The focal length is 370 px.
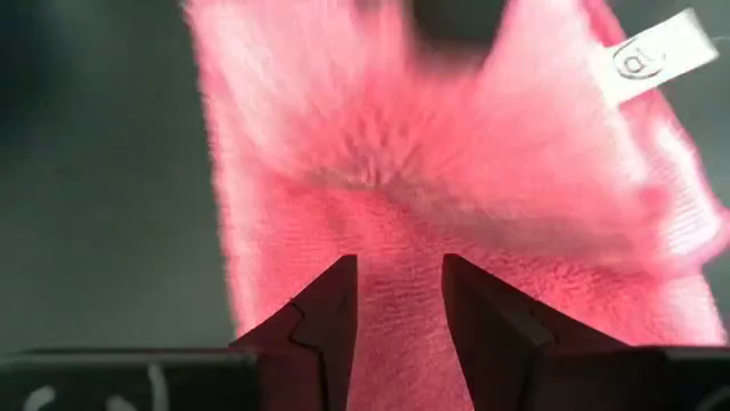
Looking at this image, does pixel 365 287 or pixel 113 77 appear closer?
pixel 365 287

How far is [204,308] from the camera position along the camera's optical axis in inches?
4.66

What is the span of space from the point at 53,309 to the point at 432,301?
0.119 meters

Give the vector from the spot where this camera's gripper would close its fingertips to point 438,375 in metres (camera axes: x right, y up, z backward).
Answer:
(0.011, -0.031, -0.002)

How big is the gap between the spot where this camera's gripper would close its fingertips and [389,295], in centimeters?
0.9

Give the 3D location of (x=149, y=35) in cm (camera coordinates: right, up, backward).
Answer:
(-9.4, 7.4, -15.7)

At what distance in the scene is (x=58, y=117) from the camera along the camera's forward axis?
14.0cm

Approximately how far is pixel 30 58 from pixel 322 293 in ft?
0.541

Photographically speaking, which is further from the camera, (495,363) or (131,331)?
(131,331)

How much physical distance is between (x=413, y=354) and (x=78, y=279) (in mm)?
110

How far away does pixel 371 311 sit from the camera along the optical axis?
0.367 ft

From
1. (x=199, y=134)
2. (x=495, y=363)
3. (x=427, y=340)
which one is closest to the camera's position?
(x=495, y=363)

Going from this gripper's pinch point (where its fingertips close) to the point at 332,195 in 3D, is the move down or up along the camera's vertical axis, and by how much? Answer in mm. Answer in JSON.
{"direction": "up", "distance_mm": 24}

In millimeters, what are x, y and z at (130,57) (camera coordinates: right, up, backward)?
(-99, 63, -152)

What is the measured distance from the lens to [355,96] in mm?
129

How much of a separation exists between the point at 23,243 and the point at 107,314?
1.55 inches

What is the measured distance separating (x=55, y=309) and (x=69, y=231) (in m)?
0.026

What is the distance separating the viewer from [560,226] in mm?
121

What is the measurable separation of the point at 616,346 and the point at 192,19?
183mm

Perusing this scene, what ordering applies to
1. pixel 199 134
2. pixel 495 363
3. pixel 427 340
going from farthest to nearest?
pixel 199 134 → pixel 427 340 → pixel 495 363

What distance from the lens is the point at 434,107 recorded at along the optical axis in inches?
5.06

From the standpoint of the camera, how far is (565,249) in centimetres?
12.0

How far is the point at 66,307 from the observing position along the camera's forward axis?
0.115 m

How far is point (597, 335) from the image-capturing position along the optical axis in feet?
0.203

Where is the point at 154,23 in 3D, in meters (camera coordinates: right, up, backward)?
(-0.093, 0.081, -0.159)

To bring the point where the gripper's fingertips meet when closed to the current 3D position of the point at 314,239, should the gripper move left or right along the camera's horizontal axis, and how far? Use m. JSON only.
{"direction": "left", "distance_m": 0.027}

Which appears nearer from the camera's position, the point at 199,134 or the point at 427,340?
the point at 427,340
